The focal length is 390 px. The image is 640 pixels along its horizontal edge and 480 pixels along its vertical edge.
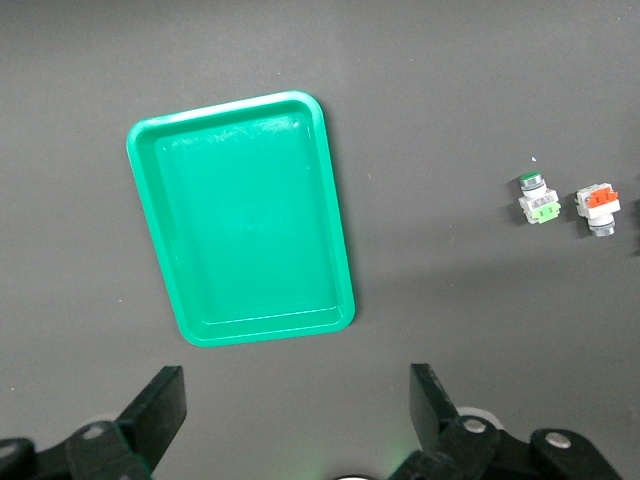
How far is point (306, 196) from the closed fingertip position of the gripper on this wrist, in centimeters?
39.3

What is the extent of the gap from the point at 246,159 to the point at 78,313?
374 mm

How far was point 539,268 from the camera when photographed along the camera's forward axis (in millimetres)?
542

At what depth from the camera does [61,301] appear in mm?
610

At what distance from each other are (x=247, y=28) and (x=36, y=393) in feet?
2.249

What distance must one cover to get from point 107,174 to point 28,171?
119 mm

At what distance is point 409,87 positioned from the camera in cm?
49.1

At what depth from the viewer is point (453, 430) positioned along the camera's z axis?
0.342 ft

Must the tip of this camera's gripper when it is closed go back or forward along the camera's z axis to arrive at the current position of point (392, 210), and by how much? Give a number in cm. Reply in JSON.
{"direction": "forward", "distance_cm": 37.0}

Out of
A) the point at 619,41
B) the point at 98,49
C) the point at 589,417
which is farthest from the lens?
the point at 589,417

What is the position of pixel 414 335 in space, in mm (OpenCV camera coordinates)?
(138, 137, 583)

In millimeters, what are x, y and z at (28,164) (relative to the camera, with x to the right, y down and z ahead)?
(-424, -115, 553)

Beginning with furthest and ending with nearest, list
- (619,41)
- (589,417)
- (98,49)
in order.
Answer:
(589,417) → (98,49) → (619,41)

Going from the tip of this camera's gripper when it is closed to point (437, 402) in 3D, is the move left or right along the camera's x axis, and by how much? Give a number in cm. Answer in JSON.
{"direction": "right", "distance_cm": 4.6}

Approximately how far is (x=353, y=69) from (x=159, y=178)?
0.990 ft

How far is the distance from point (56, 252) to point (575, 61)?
76.3cm

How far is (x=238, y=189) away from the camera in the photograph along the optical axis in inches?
21.29

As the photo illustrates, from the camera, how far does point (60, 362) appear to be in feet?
2.104

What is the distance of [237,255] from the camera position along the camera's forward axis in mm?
567

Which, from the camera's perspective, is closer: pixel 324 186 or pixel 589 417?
pixel 324 186

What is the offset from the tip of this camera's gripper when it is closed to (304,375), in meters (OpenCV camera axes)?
(-0.019, 0.146, 0.450)

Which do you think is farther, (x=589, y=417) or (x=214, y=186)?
(x=589, y=417)

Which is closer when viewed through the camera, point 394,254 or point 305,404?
point 394,254

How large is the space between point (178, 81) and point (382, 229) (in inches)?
13.29

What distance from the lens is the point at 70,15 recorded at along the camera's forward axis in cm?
49.6

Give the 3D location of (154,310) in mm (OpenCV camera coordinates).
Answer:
(-263, 103, 602)

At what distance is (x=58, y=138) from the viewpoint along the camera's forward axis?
1.771 feet
